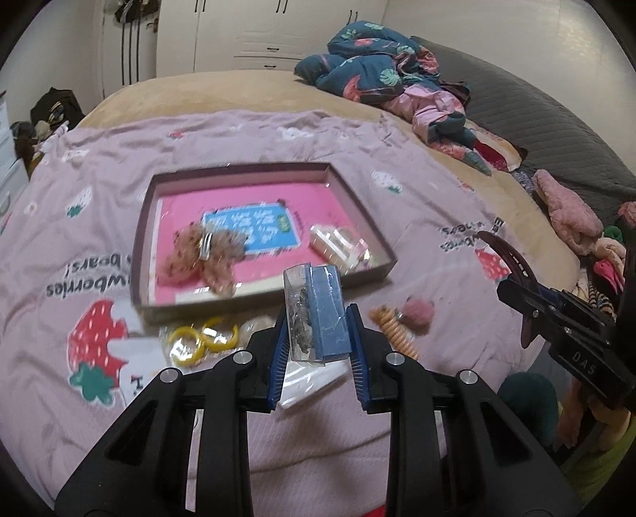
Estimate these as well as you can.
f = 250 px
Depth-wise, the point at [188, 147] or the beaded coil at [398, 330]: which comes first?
The beaded coil at [398, 330] is nearer.

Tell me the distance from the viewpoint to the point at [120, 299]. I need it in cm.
I'd estimate 20.5 cm.

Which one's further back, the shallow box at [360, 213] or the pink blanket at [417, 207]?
The pink blanket lies farther out.

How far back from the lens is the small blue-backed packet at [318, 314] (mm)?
About 97 mm from the camera.

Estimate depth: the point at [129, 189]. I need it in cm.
Close to 30.2 cm.

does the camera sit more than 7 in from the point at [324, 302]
no

